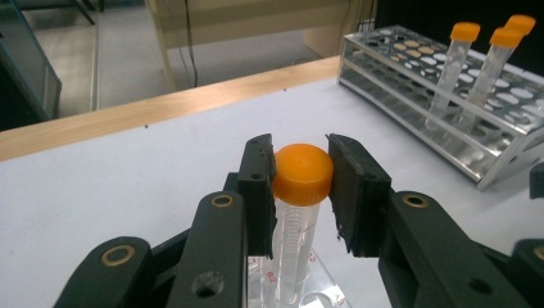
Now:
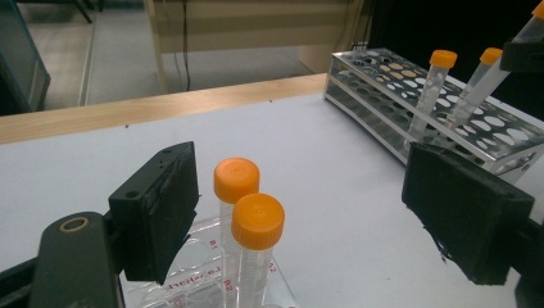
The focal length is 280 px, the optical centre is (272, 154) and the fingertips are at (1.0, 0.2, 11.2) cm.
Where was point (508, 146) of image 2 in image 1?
[539, 119]
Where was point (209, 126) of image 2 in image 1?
[227, 120]
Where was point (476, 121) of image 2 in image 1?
[502, 94]
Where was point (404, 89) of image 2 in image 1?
[423, 66]
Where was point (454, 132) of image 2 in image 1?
[479, 108]
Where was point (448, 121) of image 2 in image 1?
[472, 96]
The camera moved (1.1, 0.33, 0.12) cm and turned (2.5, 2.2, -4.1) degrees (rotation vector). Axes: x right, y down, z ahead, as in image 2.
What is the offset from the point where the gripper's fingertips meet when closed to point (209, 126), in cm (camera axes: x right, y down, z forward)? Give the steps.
Same point in image 1: (227, 120)
Lens distortion: small
Corrected for the turn = (227, 120) rotated by (-2.5, -2.2, 4.1) degrees = (218, 129)
Disparity in x = 218 - 209 = 9 px, too small to triangulate
Depth ≈ 35.9 cm
Right of the camera = (x - centre x) · depth / focal length = (209 - 272) · 35.9 / 280 = -8.1 cm
Down from the camera = (y - centre y) · depth / focal length = (126 - 154) · 35.9 / 280 = -3.6 cm
Offset = (right, down, depth) - fingertips = (-8.1, -3.6, 35.9) - (1.0, 0.2, 11.2) = (-9.1, -3.8, 24.7) cm
Would the fingertips close on that exact spot? no
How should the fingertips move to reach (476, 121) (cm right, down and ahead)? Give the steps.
Same point in image 1: (502, 94)
Lens distortion: small
Corrected for the turn = (502, 94) rotated by (-2.5, -2.2, 4.1) degrees = (486, 124)
Disparity in x = 486 - 476 = 10 px
Pixels from centre = 486 - 272 = 214 px
Depth = (focal length · move right - pixels from centre · move ahead) / disparity = (280 · 1.1 - 214 · 0.12) / 10 = (308 - 25.68) / 10 = 282.32 / 10 = 28.2 cm
Right of the camera ≈ 20.9 cm
Down from the camera ≈ -3.4 cm
Offset = (right, down, depth) - fingertips = (20.9, -3.4, 28.2) - (1.0, 0.2, 11.2) = (19.9, -3.6, 17.0) cm
Would the fingertips close on that exact spot? no
